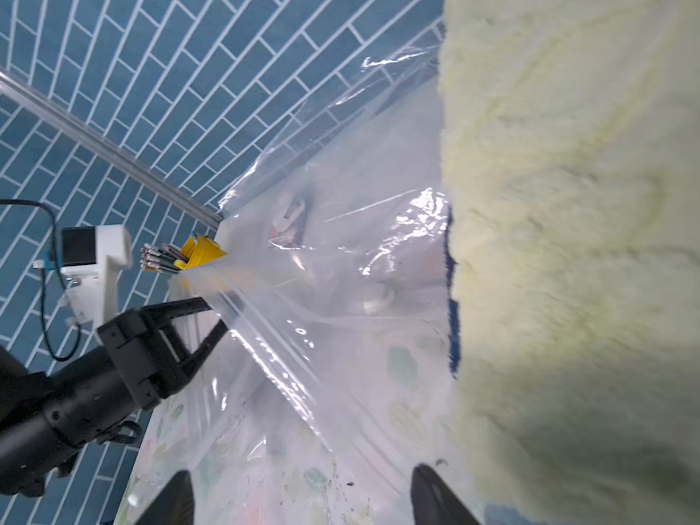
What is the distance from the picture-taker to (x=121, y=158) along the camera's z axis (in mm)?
805

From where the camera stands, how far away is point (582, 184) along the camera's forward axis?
14.2 cm

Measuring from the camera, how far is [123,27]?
1.875 ft

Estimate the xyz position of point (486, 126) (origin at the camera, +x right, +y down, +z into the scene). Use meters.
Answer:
(0.065, -0.062, 0.192)

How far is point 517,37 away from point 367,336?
0.288 metres

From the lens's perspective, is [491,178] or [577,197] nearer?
[577,197]

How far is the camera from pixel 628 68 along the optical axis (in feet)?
0.484

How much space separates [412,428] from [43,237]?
79.7cm

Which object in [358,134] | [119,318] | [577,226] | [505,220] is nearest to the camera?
[577,226]

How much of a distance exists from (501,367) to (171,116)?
79.2 centimetres

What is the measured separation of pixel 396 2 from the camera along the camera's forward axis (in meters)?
0.534

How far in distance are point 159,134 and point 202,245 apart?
1.018ft

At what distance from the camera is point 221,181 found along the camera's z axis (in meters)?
0.869

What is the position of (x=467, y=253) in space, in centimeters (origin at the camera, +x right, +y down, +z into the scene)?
(5.2, -0.3, 17.4)

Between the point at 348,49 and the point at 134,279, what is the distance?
2.154ft

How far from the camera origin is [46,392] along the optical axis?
0.208 m

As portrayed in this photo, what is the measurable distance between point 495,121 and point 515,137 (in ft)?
0.059

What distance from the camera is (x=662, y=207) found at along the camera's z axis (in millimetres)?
120

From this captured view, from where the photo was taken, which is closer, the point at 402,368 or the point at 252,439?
the point at 402,368

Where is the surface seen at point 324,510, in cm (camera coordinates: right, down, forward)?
(-2.7, 23.1, 34.6)

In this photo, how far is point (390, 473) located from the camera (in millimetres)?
323

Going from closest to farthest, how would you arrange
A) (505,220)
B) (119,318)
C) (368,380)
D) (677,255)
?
(677,255)
(505,220)
(119,318)
(368,380)

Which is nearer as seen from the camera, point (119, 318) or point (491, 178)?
point (491, 178)
